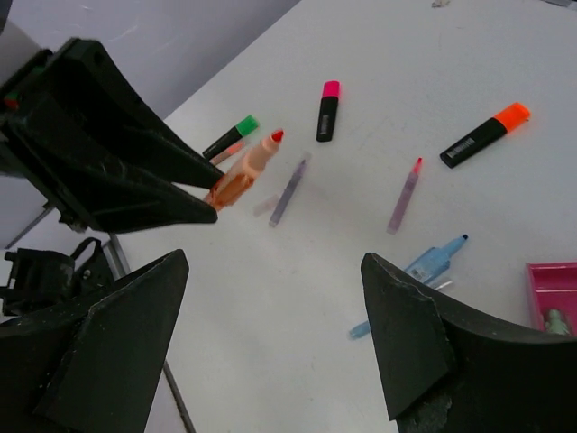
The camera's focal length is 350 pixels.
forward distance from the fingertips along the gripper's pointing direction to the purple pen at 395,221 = 18 cm
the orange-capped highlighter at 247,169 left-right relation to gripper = left
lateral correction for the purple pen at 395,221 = 13 cm to the right
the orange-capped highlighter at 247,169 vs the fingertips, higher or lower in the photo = higher
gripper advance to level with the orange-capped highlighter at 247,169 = 7 cm
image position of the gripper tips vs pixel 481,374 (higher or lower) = higher
